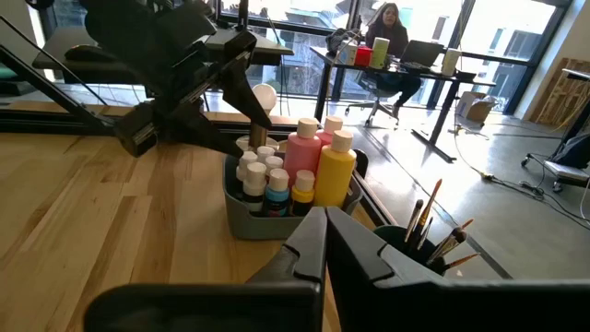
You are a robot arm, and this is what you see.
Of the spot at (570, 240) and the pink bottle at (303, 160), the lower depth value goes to the pink bottle at (303, 160).
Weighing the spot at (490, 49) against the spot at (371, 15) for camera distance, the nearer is the spot at (371, 15).
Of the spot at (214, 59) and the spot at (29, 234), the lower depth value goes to the spot at (214, 59).
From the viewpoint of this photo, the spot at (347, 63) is 2.31 metres away.
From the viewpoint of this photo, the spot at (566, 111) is 4.63 metres away.
